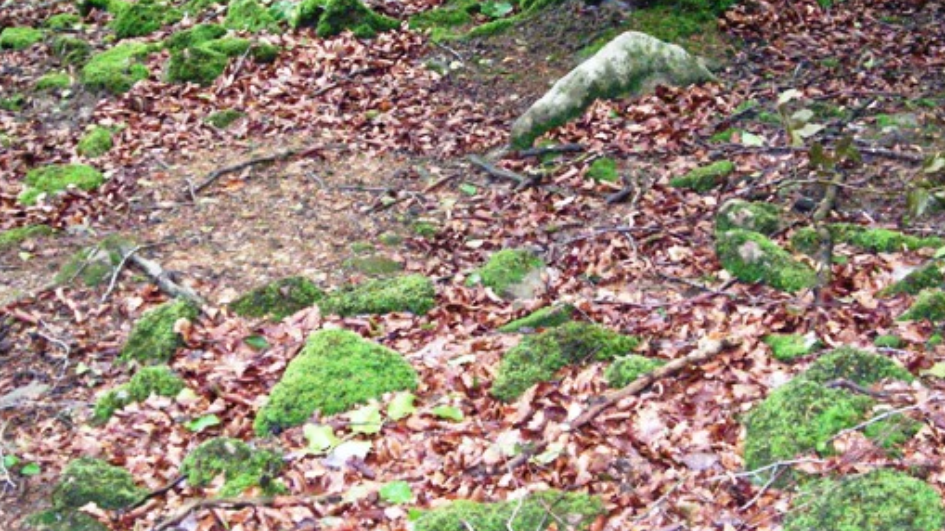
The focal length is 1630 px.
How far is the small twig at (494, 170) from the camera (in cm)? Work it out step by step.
Endpoints: (466, 157), (531, 182)
Real size ~ 22.4 cm
Apparent size = sqrt((531 - 466)**2 + (182 - 157)**2) = 70 px
Distance = focal length * real size / apparent size = 1630 * 22.4 / 70 = 521.6 cm
